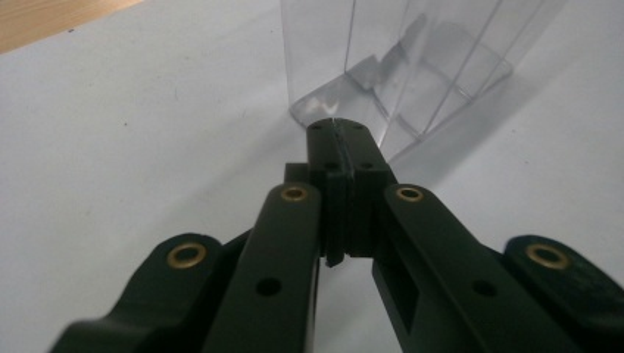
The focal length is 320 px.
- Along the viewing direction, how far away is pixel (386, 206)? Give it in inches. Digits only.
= 3.1
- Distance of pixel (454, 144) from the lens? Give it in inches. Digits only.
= 6.4
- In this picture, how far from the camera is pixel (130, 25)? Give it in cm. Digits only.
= 20.4
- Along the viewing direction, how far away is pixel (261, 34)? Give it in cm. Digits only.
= 20.1
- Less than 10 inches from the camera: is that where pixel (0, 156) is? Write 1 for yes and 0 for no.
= 1
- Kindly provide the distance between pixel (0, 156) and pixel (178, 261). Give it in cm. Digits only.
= 15.7
